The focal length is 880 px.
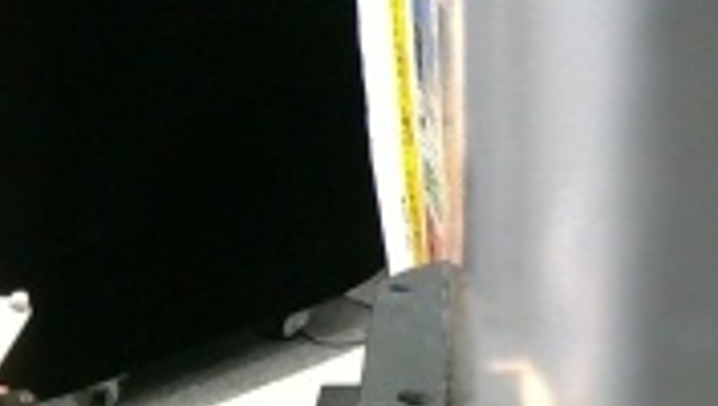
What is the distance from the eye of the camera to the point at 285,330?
1685 mm

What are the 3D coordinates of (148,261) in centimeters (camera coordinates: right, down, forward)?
(-33.6, 9.9, 146.4)

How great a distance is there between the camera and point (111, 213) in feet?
4.61

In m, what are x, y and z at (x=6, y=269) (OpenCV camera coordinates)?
(-0.511, 0.102, 1.341)

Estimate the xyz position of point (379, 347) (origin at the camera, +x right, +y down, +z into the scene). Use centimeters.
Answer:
(0.3, 1.7, 10.3)

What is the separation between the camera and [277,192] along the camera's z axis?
1.56 m

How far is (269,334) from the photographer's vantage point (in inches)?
66.28

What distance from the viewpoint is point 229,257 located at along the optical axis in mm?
1550

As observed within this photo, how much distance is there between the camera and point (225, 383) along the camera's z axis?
5.368ft

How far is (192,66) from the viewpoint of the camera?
4.610 ft

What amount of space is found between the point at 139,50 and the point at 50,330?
0.45 m

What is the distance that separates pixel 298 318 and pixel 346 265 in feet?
0.45

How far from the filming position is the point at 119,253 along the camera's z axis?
1432 mm

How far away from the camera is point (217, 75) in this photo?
143.0cm

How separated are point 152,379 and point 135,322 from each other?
5.44 inches
